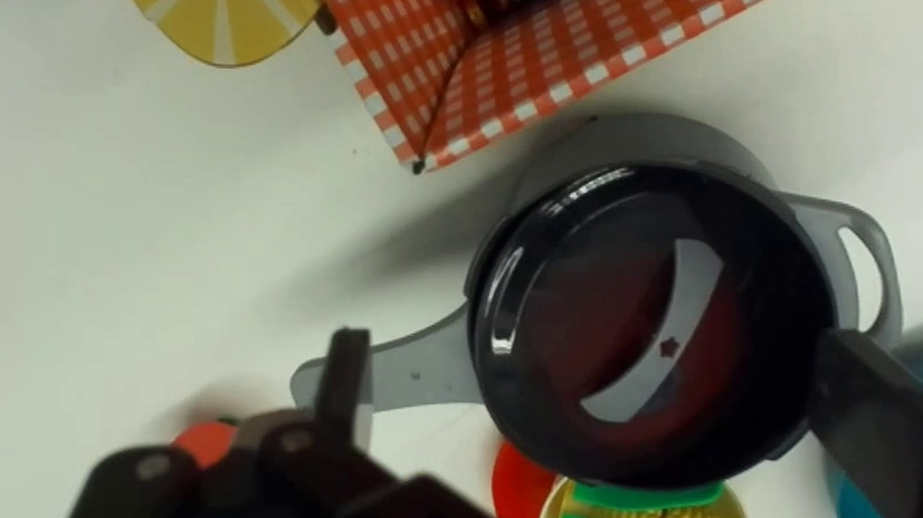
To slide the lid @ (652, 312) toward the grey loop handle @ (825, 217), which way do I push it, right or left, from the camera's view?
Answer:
right
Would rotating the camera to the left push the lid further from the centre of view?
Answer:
yes
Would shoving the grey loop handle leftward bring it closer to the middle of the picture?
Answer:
yes
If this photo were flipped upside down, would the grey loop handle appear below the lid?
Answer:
yes
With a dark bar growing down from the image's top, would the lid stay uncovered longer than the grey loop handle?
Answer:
yes
